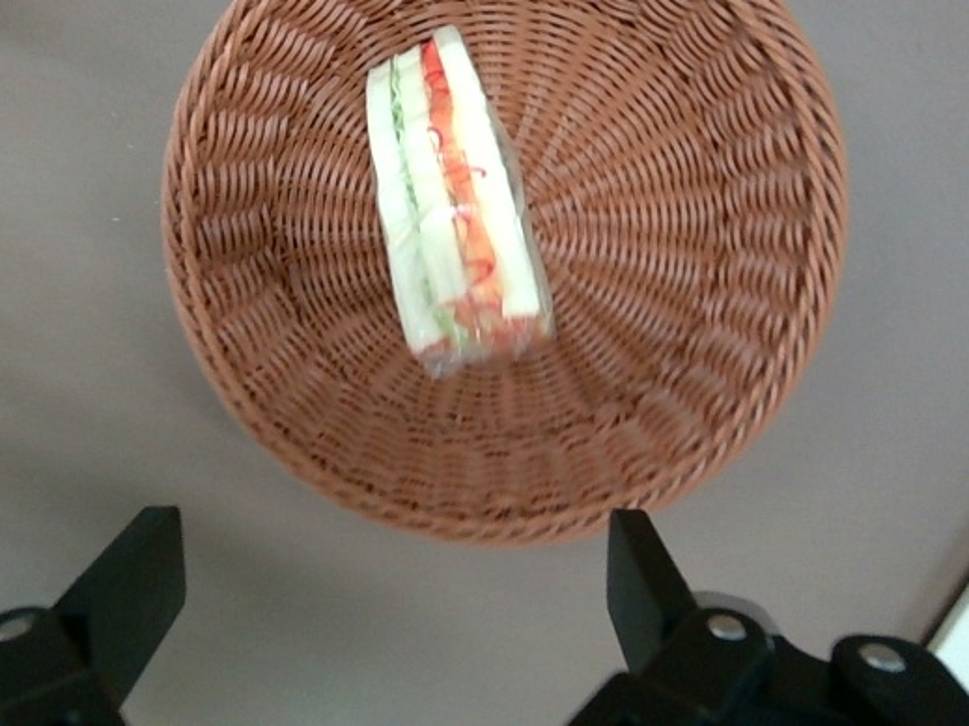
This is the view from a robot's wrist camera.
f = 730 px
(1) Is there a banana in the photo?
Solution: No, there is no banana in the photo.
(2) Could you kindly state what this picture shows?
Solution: The picture shows a wrapped sandwich lying in a round woven basket on a grey surface, with black gripper fingers in the foreground.
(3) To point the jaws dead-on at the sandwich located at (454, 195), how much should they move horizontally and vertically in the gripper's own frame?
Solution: The offset is 1.3 centimeters to the right and 6.9 centimeters up.
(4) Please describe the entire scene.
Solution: A round, brown wicker basket rests on a plain grey surface and holds a sandwich in clear wrapping, with white bread and red and green fillings. Two black gripper fingers extend into view from the bottom of the picture, and part of a pale object is visible at the lower right edge.
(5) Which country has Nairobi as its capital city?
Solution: Nairobi is the capital city of Kenya.
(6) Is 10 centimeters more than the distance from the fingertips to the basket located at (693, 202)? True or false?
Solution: false
